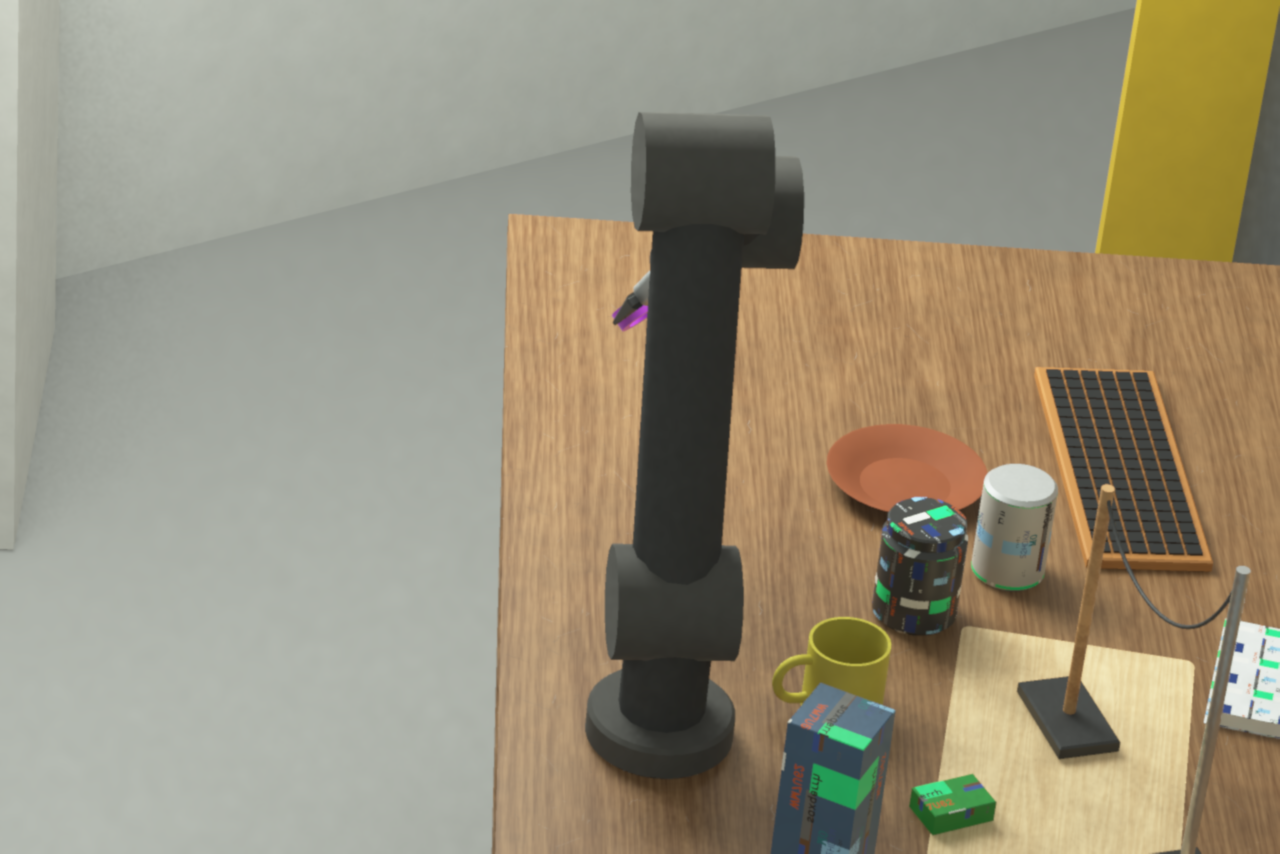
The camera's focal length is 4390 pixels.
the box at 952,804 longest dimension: 7 centimetres.
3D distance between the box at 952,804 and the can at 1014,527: 39 centimetres.
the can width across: 7 centimetres.
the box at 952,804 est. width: 5 centimetres.
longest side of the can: 13 centimetres.
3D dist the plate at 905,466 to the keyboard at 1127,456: 24 centimetres.
